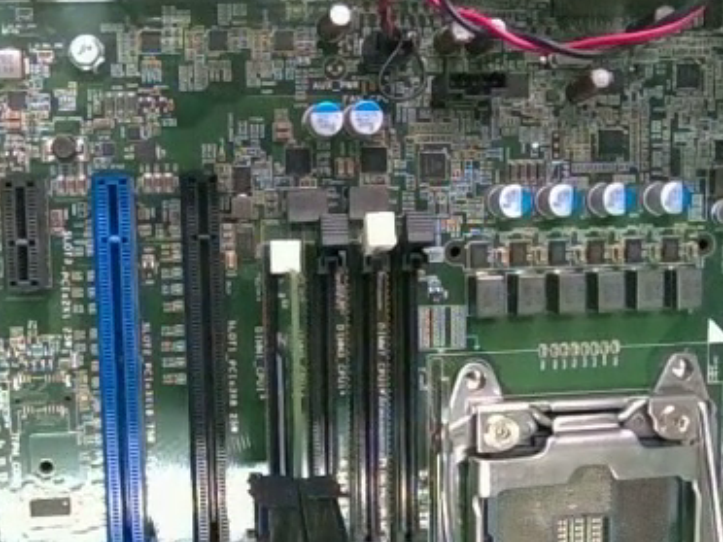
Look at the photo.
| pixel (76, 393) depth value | 18 centimeters |
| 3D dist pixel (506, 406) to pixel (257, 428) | 6 centimeters |
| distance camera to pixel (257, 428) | 19 centimeters |
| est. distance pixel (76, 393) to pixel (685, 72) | 17 centimeters |
